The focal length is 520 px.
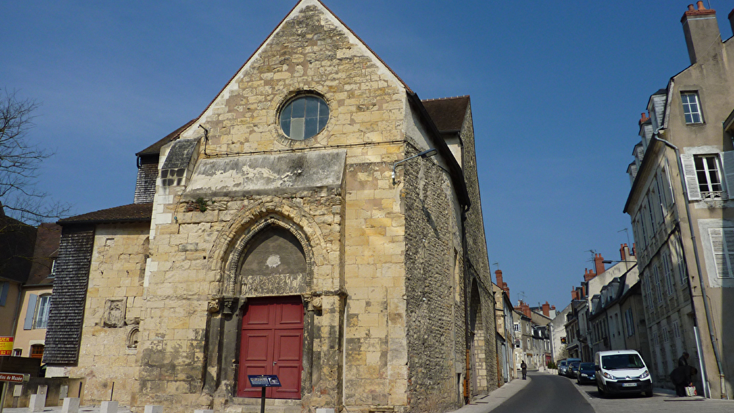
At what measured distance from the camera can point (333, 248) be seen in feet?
33.2

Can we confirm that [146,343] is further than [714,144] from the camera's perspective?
No

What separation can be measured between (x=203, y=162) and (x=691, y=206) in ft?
42.3

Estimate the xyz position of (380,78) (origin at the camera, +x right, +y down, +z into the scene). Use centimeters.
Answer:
(29, -281, 1147)

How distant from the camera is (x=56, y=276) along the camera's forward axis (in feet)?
47.4

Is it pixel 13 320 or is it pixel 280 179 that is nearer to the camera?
pixel 280 179

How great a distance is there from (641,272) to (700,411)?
42.4 feet

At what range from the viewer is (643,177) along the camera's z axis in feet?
62.8

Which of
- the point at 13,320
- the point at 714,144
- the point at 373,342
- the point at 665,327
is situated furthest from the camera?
the point at 13,320

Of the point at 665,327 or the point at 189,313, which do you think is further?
the point at 665,327

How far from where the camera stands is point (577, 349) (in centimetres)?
4903

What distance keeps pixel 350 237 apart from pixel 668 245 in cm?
1121

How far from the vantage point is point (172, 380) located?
10.2 m

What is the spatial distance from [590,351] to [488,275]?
22930 millimetres

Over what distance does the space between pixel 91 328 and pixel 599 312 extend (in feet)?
101

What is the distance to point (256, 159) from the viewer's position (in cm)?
1154

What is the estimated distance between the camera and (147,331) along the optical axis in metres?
10.6

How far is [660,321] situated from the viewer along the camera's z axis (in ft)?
60.7

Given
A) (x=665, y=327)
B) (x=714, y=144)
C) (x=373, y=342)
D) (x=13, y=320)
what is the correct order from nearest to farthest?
1. (x=373, y=342)
2. (x=714, y=144)
3. (x=665, y=327)
4. (x=13, y=320)

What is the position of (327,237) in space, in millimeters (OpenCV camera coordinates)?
(-766, 614, 10234)

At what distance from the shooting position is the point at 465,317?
48.8 feet

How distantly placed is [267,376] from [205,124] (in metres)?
6.82

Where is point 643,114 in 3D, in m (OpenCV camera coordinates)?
(10.38, -3.45, 19.67)
